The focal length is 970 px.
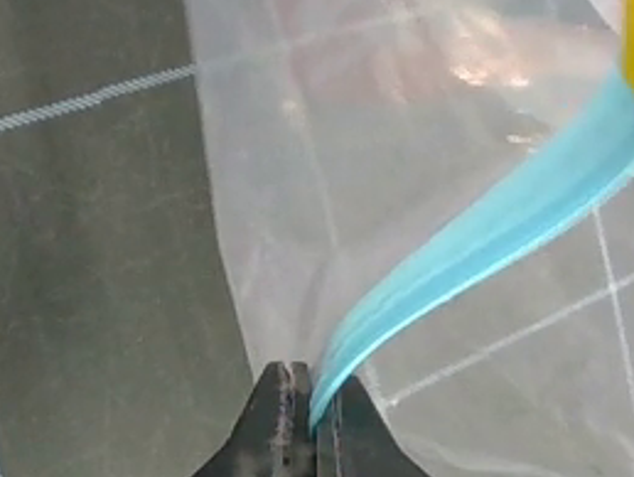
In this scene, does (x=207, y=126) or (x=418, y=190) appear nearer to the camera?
(x=207, y=126)

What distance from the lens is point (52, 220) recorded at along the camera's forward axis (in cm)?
23.8

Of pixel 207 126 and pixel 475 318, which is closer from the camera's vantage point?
pixel 207 126

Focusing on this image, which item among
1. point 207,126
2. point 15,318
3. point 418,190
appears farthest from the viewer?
point 418,190

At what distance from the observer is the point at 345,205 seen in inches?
11.08

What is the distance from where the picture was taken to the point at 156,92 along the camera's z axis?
25.1 centimetres

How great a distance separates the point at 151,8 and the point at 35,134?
45 millimetres

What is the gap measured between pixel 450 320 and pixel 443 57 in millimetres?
82

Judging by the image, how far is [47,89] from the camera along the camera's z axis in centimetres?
23.6

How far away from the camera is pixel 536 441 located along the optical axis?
32.6 centimetres

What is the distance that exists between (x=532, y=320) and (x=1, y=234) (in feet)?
0.57

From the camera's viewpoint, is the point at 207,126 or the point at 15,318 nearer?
the point at 15,318

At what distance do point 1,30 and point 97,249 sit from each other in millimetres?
57

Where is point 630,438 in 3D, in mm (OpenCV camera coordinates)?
(116, 74, 351)

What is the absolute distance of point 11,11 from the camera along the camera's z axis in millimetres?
232

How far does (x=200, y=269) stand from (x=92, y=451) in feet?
0.18

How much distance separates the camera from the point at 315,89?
279mm

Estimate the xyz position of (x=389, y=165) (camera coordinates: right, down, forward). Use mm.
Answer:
(22, -21, 287)

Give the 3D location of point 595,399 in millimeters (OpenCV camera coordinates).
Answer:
(99, 57, 339)

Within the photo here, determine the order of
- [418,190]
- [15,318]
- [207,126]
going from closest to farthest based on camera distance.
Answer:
[15,318], [207,126], [418,190]

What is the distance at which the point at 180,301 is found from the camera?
10.04 inches

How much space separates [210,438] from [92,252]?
6.0 centimetres

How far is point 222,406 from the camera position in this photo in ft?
0.86
